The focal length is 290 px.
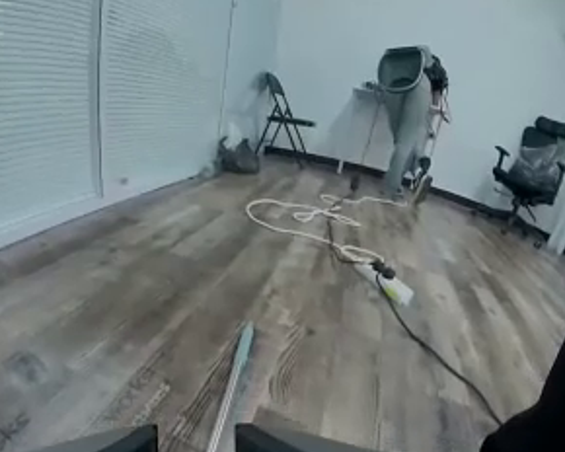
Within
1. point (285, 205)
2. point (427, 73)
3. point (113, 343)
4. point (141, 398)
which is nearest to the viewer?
point (141, 398)

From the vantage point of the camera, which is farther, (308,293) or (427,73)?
(427,73)

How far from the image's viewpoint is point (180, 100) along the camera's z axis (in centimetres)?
137.5

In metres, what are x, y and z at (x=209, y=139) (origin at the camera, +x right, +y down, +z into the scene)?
(-0.427, -0.543, 1.777)

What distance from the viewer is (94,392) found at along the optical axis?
0.313m

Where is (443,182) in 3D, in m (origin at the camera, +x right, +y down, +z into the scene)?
(1.612, -0.468, 2.986)

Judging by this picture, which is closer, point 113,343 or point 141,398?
point 141,398

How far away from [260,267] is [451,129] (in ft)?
9.343

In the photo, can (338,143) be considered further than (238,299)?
Yes

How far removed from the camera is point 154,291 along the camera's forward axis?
1.902 ft

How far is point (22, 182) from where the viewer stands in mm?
647

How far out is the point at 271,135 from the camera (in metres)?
2.998

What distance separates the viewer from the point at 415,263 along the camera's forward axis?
42.92 inches

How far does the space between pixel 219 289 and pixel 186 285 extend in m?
0.077

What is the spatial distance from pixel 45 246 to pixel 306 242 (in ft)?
2.712

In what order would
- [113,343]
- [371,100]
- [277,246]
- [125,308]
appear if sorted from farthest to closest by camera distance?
1. [371,100]
2. [277,246]
3. [125,308]
4. [113,343]

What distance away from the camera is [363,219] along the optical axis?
146.7 cm

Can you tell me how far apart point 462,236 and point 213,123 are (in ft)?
5.279

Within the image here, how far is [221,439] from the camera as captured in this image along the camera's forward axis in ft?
1.034

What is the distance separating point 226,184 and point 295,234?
2.234 feet

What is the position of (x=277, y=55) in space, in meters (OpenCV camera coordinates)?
(0.016, -1.631, 2.763)

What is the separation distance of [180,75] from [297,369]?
1398 mm

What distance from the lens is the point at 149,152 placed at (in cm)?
121.9
